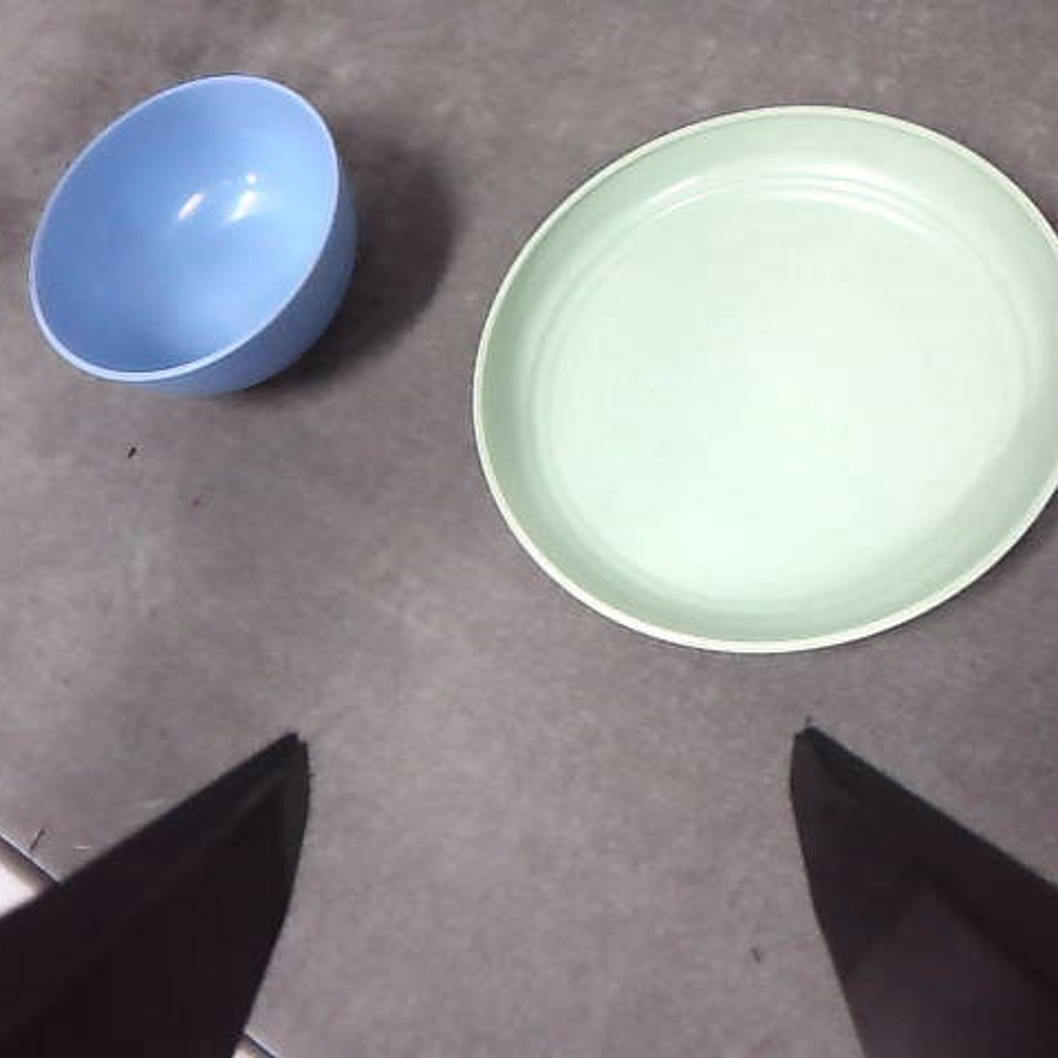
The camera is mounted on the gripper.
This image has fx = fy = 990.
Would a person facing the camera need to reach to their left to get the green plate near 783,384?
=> Yes.
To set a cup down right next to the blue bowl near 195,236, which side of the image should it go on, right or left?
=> Left.
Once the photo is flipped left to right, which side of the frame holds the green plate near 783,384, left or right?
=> Left.
